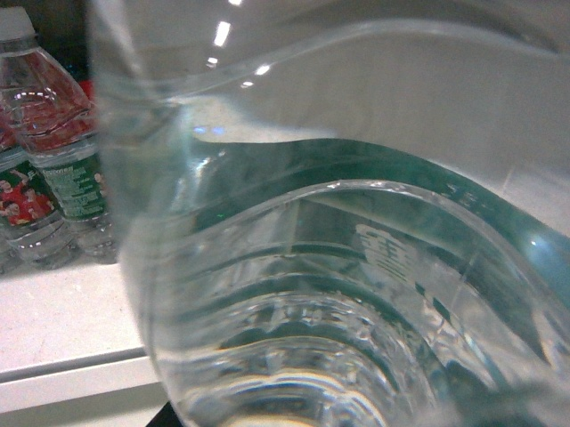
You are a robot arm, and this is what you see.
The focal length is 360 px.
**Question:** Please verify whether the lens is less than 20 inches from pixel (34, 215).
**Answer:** yes

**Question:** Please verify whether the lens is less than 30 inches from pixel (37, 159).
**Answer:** yes

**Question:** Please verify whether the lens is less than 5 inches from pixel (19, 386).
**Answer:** no

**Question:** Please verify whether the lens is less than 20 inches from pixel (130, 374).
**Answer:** yes

